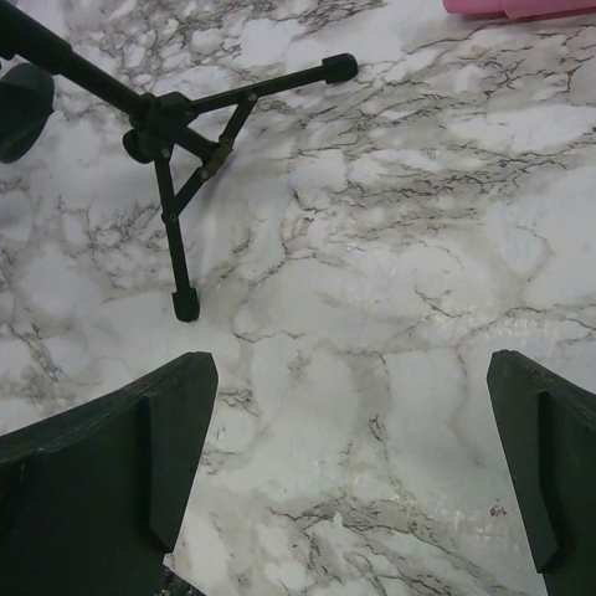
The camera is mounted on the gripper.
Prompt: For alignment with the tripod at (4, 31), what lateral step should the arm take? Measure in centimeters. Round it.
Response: 16 cm to the left.

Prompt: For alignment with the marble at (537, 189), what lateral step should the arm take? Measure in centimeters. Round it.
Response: 9 cm to the right.

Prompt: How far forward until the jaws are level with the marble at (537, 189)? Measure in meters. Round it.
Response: 0.11 m.

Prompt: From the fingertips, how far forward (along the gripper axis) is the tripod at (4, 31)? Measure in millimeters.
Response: 154 mm.

